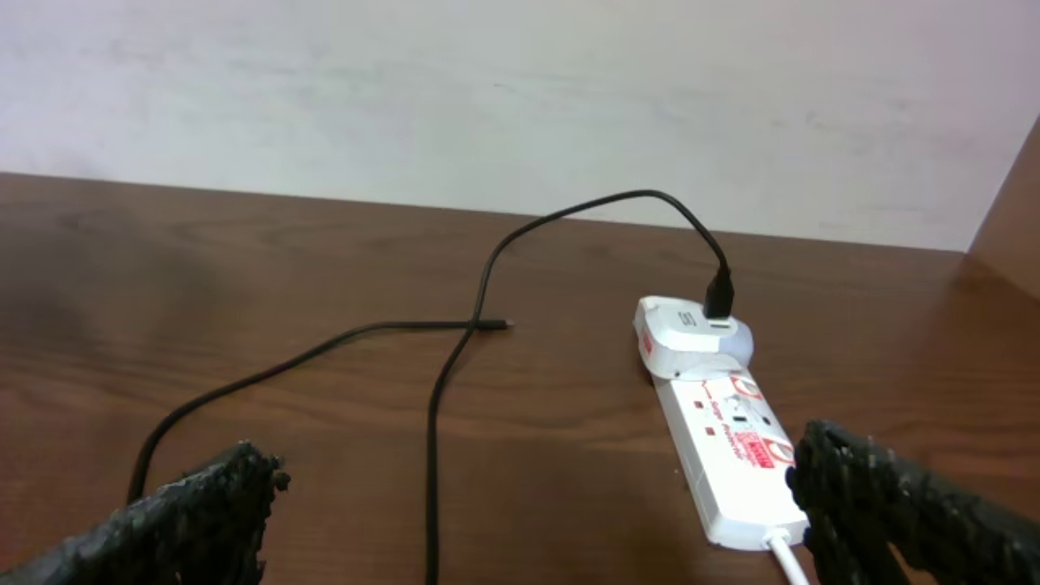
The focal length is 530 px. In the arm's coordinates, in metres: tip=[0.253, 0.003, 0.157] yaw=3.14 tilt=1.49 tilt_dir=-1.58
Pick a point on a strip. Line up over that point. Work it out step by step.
Strip: at (740, 455)
Going straight down, the gripper lands: below the picture
Error right in the picture: about 0.131 m
Error up in the picture: about 0.138 m
Picture right, in the arm's axes = (cos(yaw), sin(yaw)) = (cos(3.14), sin(3.14)) = (-1.000, 0.002)
Picture up, in the arm's axes = (-sin(yaw), cos(yaw)) = (-0.002, -1.000)
Move = error right * picture right + error up * picture up = 0.131 * (-1.000, 0.002) + 0.138 * (-0.002, -1.000) = (-0.131, -0.138) m
Goal = tip + move = (0.253, 0.003) + (-0.131, -0.138) = (0.122, -0.135) m
Distance to move = sqrt((-0.131)^2 + (-0.138)^2) = 0.190 m
Lined up before moving (within 0.02 m)? 0.190 >= 0.02, so no
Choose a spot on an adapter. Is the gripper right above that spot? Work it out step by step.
Adapter: at (691, 332)
Going straight down, the gripper lands: below the picture
Error right in the picture: about 0.120 m
Error up in the picture: about 0.215 m
Picture right, in the arm's axes = (cos(yaw), sin(yaw)) = (cos(3.14), sin(3.14)) = (-1.000, 0.002)
Picture up, in the arm's axes = (-sin(yaw), cos(yaw)) = (-0.002, -1.000)
Move = error right * picture right + error up * picture up = 0.120 * (-1.000, 0.002) + 0.215 * (-0.002, -1.000) = (-0.120, -0.215) m
Goal = tip + move = (0.253, 0.003) + (-0.120, -0.215) = (0.133, -0.212) m
Distance to move = sqrt((-0.120)^2 + (-0.215)^2) = 0.246 m
Lined up (within 0.02 m)? 0.246 >= 0.02, so no
